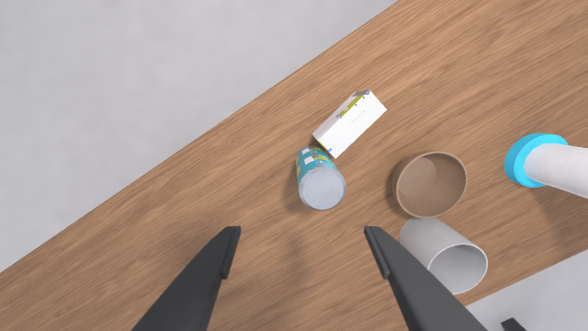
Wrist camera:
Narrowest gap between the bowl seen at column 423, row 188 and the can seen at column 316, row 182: 99mm
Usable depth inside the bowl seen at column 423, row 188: 43mm
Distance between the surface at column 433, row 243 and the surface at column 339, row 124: 233mm
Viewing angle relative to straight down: 15 degrees
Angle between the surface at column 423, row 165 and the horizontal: 0 degrees
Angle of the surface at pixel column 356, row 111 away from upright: 89 degrees
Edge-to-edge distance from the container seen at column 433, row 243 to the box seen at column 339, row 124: 201mm
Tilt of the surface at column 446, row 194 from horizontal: 70 degrees
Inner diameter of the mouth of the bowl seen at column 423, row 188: 102mm
